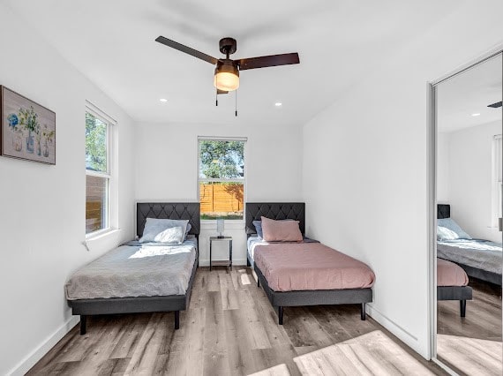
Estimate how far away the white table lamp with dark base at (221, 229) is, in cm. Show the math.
Edge pixels: (220, 218), (220, 238)
Actual span ≈ 35.1 cm
Apparent span = 238 - 218 = 20 px
Focal length ≈ 310 px
Depth = focal length * actual span / apparent span = 310 * 35.1 / 20 = 544.0 cm
